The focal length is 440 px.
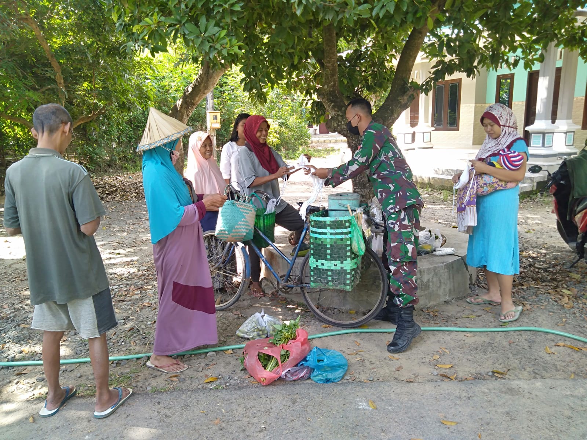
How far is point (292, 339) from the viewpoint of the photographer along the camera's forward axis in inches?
132

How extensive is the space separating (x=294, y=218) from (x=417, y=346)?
173 centimetres

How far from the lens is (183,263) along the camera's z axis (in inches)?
130

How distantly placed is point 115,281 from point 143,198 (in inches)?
255

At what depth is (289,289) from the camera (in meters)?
4.16

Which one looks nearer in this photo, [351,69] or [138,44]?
[138,44]

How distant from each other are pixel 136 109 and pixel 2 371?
11.1m

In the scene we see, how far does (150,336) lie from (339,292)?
180 cm

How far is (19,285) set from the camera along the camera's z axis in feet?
17.4

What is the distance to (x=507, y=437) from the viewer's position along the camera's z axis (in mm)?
2533

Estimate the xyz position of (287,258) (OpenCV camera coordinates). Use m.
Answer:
(-0.06, 0.38, 4.28)

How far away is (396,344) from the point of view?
11.5ft

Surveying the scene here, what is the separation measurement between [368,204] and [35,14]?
270 inches

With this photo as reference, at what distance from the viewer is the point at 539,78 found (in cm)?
1043

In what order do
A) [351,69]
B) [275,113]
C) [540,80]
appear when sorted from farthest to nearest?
[275,113]
[540,80]
[351,69]

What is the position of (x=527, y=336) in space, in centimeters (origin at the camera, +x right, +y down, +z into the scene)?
(196, 97, 370)

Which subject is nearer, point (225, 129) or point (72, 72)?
point (72, 72)

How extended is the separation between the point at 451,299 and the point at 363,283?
101cm

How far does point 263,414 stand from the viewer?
2.82m

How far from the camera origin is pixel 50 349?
280cm

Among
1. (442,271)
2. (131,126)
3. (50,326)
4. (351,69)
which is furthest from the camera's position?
(131,126)

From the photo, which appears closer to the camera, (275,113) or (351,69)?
(351,69)

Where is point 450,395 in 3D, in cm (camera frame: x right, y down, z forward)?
(105, 117, 295)
